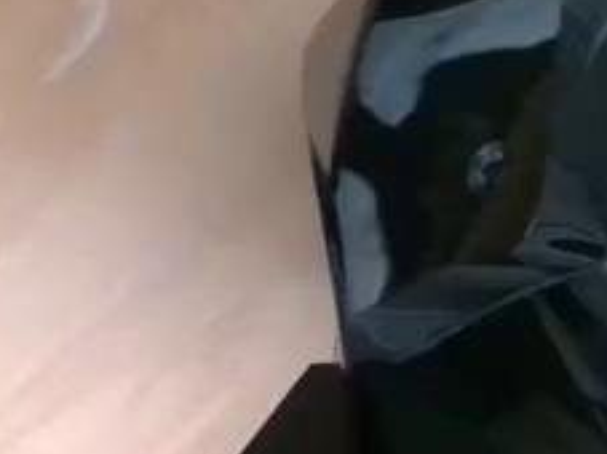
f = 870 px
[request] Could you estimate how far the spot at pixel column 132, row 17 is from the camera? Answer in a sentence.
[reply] I'd say 10.8 centimeters.
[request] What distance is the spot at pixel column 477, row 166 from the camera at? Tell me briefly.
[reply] About 10.4 centimeters from the camera.
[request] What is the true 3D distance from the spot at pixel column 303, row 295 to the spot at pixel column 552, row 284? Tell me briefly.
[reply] Around 4.2 centimeters.
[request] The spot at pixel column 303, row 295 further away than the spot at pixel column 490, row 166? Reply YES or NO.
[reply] YES
